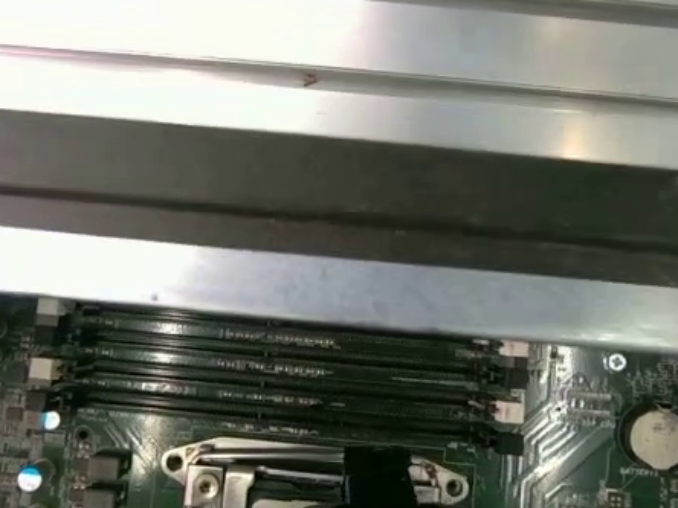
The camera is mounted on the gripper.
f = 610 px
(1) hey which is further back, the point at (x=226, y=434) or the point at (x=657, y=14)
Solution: the point at (x=657, y=14)
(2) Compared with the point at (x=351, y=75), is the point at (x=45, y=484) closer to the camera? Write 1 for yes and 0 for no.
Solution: 1
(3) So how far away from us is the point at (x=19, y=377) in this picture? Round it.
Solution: around 8 in
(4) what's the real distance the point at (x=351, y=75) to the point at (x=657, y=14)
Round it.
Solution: around 5 in
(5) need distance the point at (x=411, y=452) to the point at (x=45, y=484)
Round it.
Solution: around 5 in
